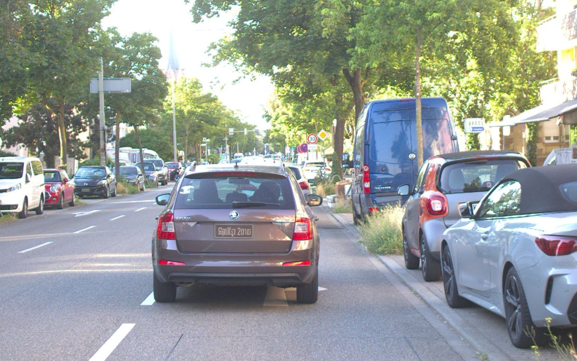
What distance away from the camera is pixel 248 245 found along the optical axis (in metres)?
12.4

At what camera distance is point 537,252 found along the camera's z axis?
9726mm

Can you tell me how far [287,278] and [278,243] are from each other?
0.36 meters

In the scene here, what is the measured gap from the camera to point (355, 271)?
707 inches

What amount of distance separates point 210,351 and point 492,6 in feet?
39.3

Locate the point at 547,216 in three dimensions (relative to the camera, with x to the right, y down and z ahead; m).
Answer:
(1.99, 0.27, 9.96)

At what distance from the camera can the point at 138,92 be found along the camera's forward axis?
2436 inches

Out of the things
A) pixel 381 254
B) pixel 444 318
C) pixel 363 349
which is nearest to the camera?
pixel 363 349

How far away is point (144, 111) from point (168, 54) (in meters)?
3.90

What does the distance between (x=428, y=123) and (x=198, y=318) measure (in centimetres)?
1026

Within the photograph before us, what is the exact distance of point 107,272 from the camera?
1730cm

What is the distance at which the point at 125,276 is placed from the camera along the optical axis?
16713 mm

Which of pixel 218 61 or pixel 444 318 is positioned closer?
pixel 444 318

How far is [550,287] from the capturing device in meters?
9.43

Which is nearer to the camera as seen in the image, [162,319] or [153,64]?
[162,319]

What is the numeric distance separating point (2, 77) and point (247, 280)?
84.2ft

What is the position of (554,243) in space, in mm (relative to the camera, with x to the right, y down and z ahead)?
(1960, 458, 9547)

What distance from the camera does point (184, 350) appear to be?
34.3ft

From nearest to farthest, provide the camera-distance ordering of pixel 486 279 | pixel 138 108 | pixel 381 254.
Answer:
pixel 486 279 → pixel 381 254 → pixel 138 108

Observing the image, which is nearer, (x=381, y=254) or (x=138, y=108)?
(x=381, y=254)

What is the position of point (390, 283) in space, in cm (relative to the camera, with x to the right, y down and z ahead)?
(127, 128, 1621)

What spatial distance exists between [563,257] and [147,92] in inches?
2277

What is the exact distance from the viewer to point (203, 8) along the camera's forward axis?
38.5 m
